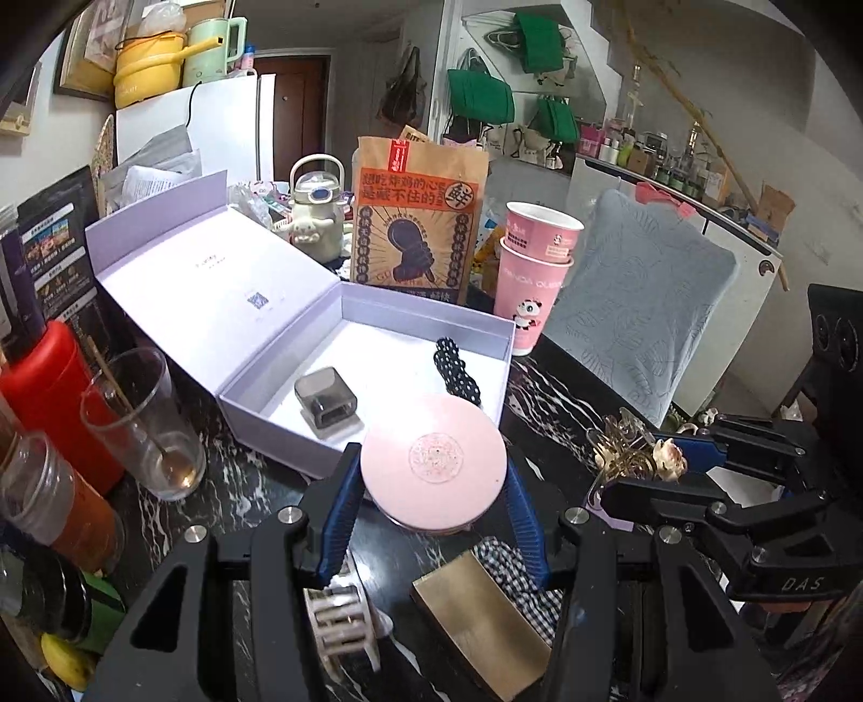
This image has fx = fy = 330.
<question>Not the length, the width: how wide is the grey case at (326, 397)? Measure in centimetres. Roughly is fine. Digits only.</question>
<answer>4</answer>
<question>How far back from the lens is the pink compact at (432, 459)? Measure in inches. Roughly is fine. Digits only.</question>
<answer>4</answer>
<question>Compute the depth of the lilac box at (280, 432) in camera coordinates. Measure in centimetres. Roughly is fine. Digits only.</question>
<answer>23</answer>
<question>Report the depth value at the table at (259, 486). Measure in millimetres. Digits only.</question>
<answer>237</answer>
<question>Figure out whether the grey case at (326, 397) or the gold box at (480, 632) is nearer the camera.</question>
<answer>gold box</answer>
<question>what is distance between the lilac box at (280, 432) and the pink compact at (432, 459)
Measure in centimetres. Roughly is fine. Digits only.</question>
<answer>17</answer>
